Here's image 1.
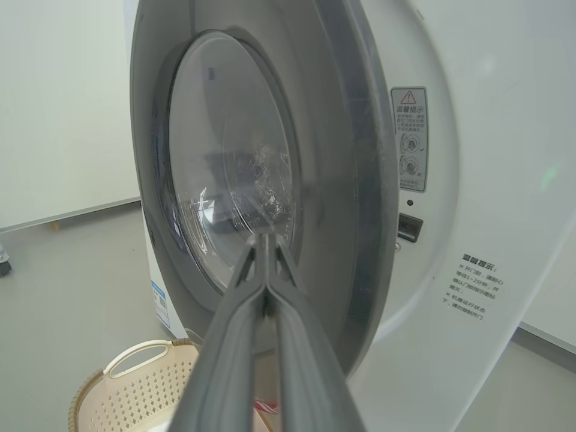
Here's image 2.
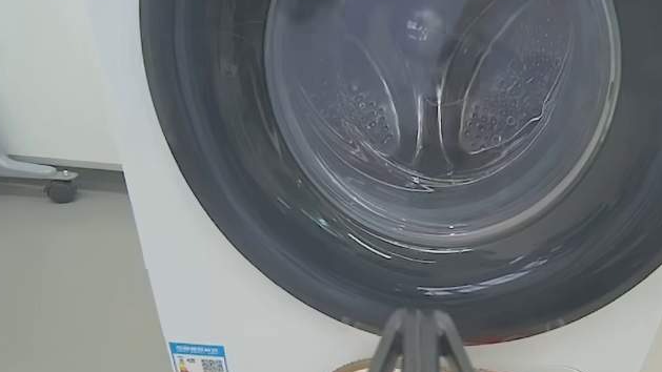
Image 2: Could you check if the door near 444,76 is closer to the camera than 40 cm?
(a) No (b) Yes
(a) No

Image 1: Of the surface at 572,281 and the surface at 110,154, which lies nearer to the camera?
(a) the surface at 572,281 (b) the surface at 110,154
(a) the surface at 572,281

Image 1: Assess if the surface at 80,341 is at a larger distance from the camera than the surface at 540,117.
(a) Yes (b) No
(a) Yes

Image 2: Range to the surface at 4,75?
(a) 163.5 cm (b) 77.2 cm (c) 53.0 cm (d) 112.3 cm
(d) 112.3 cm

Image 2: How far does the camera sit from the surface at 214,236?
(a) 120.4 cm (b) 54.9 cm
(b) 54.9 cm

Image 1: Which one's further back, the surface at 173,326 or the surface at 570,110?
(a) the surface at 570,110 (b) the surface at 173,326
(b) the surface at 173,326

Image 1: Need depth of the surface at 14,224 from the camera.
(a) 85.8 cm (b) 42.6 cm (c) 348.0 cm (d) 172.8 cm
(a) 85.8 cm

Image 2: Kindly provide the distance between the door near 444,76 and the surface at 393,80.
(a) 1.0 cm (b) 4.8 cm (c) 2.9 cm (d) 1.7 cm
(b) 4.8 cm

